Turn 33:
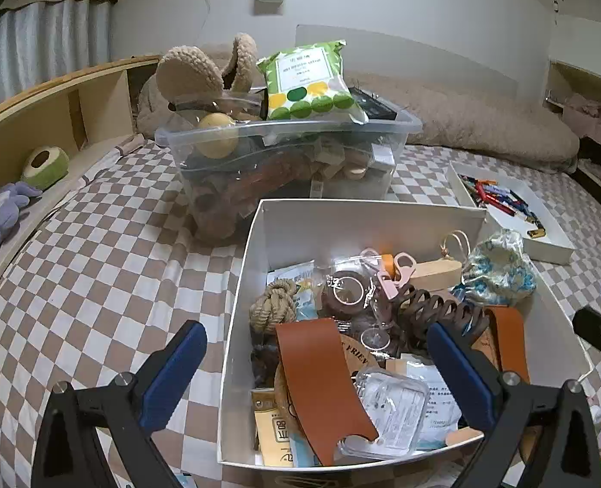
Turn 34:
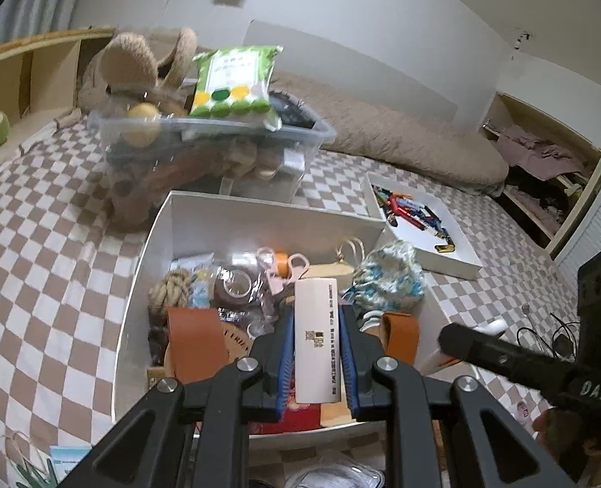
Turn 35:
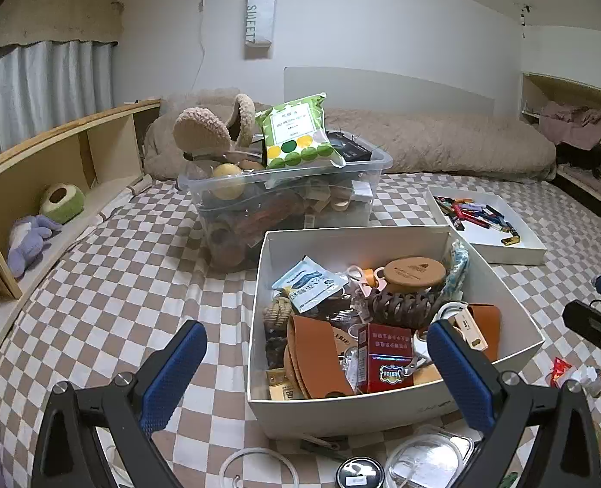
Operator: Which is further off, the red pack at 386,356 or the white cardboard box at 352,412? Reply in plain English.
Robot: Probably the red pack.
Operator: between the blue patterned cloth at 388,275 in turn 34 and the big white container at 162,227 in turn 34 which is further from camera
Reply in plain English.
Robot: It's the blue patterned cloth.
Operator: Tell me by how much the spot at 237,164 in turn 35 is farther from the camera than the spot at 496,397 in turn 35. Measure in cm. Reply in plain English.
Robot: 34.7 cm farther.
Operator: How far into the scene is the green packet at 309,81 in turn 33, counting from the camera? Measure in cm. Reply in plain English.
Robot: 28.5 cm.
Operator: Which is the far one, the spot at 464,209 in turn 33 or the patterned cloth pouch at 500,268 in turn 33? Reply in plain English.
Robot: I think the spot at 464,209 in turn 33.
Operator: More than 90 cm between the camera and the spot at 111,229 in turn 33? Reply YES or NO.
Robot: NO
